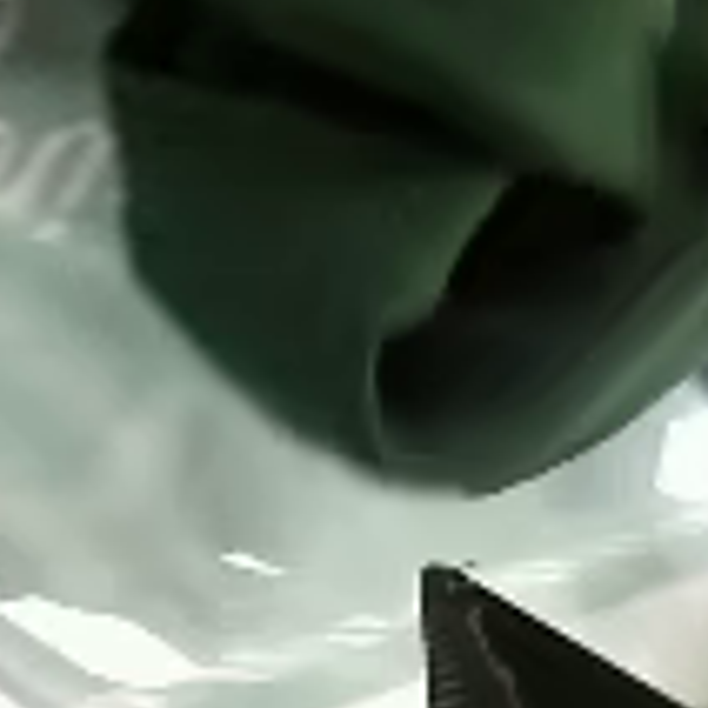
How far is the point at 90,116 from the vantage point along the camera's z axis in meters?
0.270

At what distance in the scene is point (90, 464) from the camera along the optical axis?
290 millimetres

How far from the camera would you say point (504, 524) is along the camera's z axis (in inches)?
15.57

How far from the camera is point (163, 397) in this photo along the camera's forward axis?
11.78 inches

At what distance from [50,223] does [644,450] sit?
21.6cm

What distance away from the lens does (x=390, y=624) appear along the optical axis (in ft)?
1.213

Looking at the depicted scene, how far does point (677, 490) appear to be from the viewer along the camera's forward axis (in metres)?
0.455

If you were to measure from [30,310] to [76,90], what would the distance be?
0.038 meters

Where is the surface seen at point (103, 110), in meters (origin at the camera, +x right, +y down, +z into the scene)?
(-0.043, -0.042, 0.272)

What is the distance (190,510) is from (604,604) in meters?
0.169

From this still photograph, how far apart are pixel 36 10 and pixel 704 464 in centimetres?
26.9

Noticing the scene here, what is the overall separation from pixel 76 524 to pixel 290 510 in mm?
57

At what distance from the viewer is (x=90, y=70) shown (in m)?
0.268

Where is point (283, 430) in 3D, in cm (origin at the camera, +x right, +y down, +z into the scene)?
(-1.4, 1.6, 32.7)

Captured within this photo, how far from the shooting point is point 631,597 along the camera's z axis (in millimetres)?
452

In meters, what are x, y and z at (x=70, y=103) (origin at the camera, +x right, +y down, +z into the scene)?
(-0.047, -0.042, 0.266)

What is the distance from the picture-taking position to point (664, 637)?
47.4 centimetres
